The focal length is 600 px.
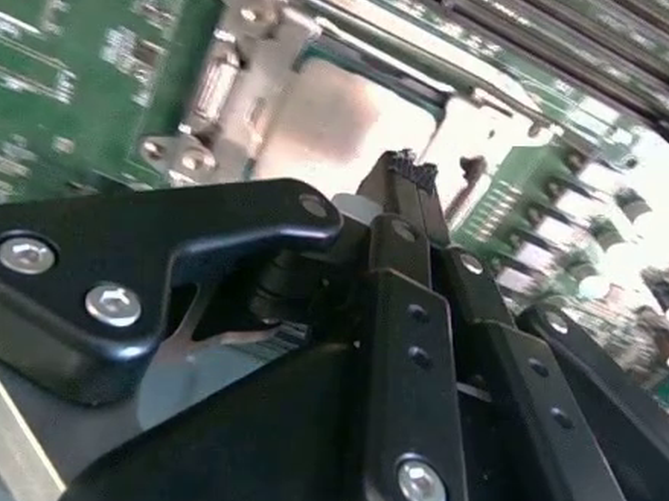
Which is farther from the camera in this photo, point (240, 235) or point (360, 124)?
point (360, 124)

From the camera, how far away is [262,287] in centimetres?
10.8

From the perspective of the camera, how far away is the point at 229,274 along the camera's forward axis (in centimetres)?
10.9

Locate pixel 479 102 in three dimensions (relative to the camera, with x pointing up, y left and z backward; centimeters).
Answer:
(4.0, -3.9, -16.0)

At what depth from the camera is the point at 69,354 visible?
6.9 cm

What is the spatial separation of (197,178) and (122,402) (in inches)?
4.29

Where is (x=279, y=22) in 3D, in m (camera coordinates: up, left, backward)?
(0.057, 0.014, -0.149)

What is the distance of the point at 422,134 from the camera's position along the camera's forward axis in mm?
163

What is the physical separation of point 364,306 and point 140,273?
0.034m

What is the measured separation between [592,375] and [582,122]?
87 millimetres

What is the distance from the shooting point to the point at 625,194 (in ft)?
0.583

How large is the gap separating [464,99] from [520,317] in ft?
0.219

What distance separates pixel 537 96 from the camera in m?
0.162

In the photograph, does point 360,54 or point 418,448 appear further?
point 360,54

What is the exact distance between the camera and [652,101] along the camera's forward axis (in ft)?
0.517

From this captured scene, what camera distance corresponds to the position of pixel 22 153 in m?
0.181

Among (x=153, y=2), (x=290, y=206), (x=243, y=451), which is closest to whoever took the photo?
(x=243, y=451)

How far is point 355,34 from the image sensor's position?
15.3 cm

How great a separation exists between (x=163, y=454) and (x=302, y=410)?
0.019m

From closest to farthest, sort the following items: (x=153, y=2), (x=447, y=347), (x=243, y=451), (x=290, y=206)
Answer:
(x=243, y=451)
(x=447, y=347)
(x=290, y=206)
(x=153, y=2)

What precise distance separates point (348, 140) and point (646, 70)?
8.1 cm

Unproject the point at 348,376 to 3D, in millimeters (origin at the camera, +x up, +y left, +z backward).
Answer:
(-17, -2, -84)

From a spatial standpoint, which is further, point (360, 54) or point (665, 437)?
point (360, 54)
